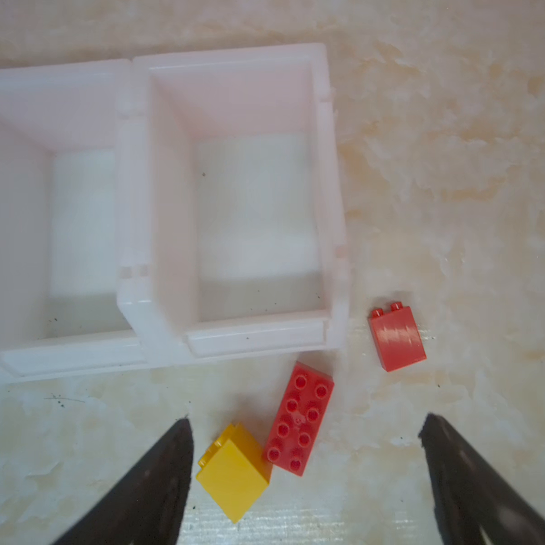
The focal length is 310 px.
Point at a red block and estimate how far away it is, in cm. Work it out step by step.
Pixel: (309, 388)
Opposite edges: (278, 411), (319, 426)
Size in the image = sqrt((319 - 278)^2 + (426 - 411)^2) = 44 px
True size ≈ 3.1 cm
Distance from the camera = focal length * true size / size in the image = 310 * 3.1 / 44 = 21.8 cm
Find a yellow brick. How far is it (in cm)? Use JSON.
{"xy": [233, 475], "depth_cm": 20.1}
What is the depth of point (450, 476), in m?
0.078
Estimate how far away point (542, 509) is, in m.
0.228
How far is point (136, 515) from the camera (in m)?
0.065
